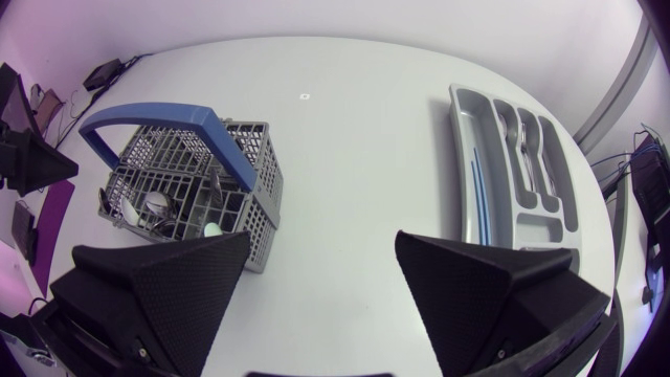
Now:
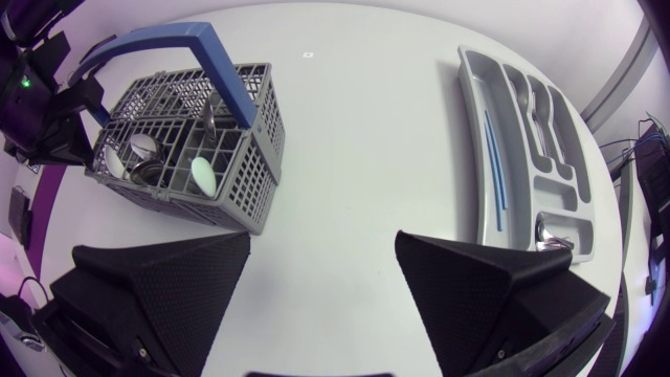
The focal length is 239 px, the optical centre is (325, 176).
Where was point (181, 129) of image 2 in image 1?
[190, 186]
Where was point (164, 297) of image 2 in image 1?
on the gripper
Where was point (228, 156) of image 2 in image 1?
[234, 216]
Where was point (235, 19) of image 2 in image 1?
[231, 54]
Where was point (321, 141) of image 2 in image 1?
[316, 187]
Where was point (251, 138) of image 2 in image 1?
[253, 198]
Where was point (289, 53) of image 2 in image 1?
[286, 94]
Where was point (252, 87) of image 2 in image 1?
[252, 144]
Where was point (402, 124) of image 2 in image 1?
[392, 167]
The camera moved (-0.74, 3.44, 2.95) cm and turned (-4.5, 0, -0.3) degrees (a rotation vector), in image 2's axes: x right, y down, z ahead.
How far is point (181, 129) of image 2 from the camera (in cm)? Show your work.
Same point in image 1: (190, 186)
Lens distortion: too large to triangulate
Depth ≈ 18.3 cm
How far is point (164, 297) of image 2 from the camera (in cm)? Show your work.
Same point in image 1: it moves with the camera, so can't triangulate
Depth ≈ 4.4 cm
